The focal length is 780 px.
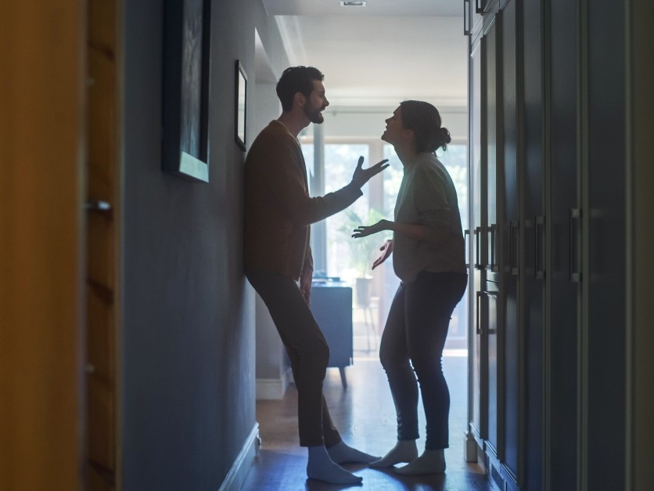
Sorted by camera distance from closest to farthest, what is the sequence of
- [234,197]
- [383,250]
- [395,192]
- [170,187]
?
[170,187], [234,197], [383,250], [395,192]

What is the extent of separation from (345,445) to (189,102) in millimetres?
2009

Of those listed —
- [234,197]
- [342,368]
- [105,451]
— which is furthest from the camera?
[342,368]

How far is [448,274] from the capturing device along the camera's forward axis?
10.7ft

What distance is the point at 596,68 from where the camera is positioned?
1.73m

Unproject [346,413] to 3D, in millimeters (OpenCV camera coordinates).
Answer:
(122, 1017, 4719)

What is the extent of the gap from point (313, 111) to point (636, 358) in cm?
229

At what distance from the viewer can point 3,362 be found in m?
1.08

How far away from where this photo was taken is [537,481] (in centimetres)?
238

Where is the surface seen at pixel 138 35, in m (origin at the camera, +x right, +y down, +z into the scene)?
(-0.40, -0.45, 1.69)

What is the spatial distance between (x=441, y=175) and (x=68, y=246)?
2457mm

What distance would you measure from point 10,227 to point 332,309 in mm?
4591

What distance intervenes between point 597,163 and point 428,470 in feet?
6.57

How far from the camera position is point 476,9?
325 centimetres

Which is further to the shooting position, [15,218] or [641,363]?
[641,363]

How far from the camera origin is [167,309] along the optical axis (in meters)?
1.98

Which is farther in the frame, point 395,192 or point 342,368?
point 395,192

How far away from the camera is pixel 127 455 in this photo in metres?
1.61

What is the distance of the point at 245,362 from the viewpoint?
3.53 meters

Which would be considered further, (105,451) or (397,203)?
(397,203)

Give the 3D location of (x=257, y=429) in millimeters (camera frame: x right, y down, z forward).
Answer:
(-334, 890, 3799)

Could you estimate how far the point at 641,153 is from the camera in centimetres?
145

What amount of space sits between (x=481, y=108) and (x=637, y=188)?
1.87m
